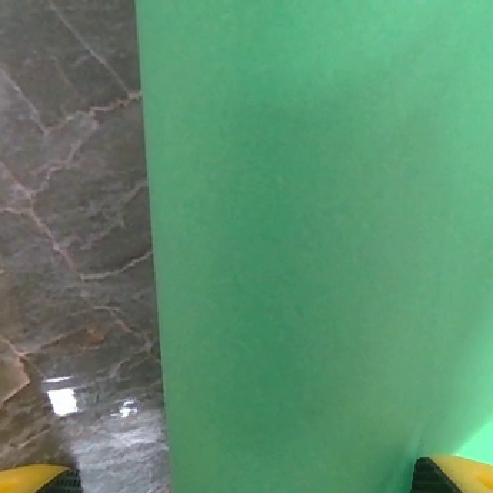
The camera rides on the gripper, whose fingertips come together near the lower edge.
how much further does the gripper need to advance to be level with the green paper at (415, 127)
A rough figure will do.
1 cm.
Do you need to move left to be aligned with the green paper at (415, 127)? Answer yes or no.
No.
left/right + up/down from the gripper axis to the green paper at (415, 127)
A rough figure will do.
2 cm right and 6 cm up.
